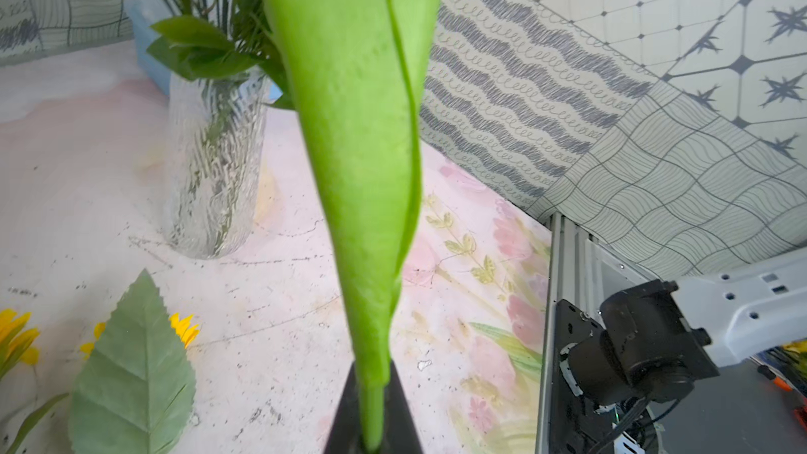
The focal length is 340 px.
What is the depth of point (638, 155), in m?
0.549
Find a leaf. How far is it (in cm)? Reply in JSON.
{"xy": [133, 393], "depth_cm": 22.3}
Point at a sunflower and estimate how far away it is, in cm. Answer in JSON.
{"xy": [186, 330], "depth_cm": 26.6}
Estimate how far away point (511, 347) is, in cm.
41.1
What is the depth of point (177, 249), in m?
0.330
